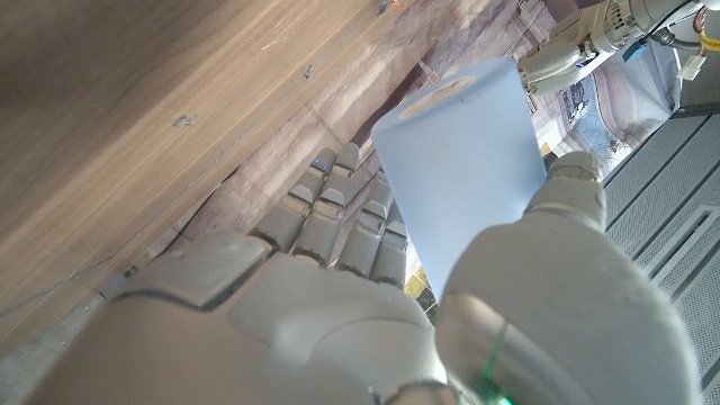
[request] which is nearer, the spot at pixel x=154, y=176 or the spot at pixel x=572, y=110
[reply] the spot at pixel x=154, y=176
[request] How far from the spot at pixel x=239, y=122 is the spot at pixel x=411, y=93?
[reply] 52cm
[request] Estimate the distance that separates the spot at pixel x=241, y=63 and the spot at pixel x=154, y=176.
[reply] 16cm
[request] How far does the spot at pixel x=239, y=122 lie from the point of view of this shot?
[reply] 34cm
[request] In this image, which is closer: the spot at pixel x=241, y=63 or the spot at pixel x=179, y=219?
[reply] the spot at pixel x=241, y=63
